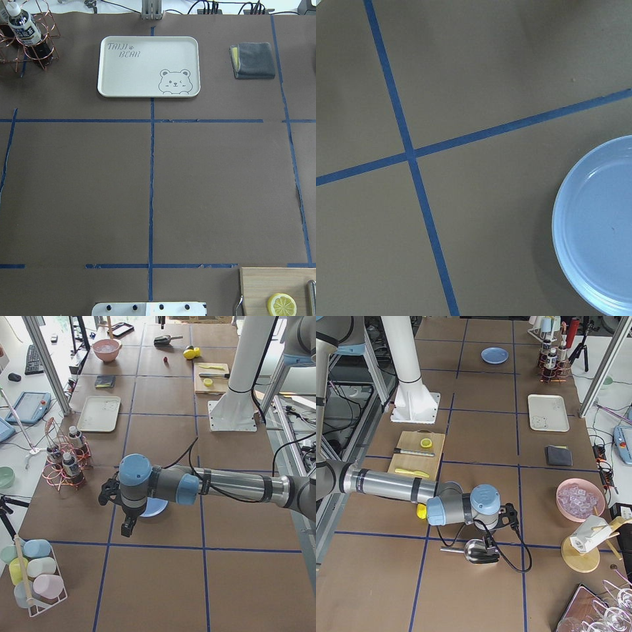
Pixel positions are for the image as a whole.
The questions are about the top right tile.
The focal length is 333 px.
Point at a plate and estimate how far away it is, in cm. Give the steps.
Position in the image: (616, 230)
Edge pixels: (604, 143), (604, 314)
Span in the image = 314 - 143 = 171 px
True span: about 18.0 cm
Depth = focal length * true span / span in the image = 333 * 18.0 / 171 = 35.1 cm
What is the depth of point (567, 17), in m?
0.386
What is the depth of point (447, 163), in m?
0.377
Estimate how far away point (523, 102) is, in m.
0.380
